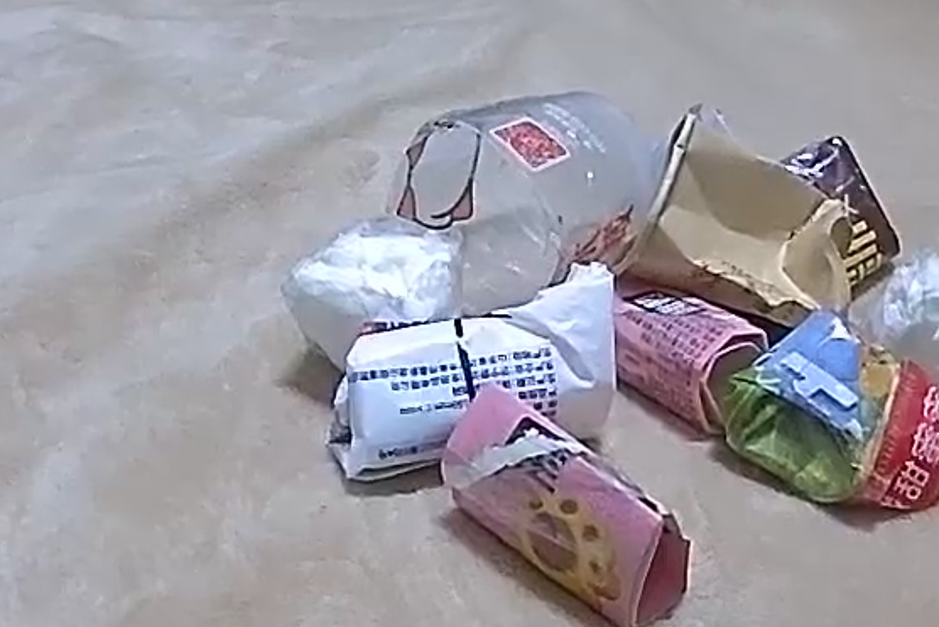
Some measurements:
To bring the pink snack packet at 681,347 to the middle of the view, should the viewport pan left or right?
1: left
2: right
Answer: 2
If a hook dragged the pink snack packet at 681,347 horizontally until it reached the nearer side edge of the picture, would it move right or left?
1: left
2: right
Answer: 2
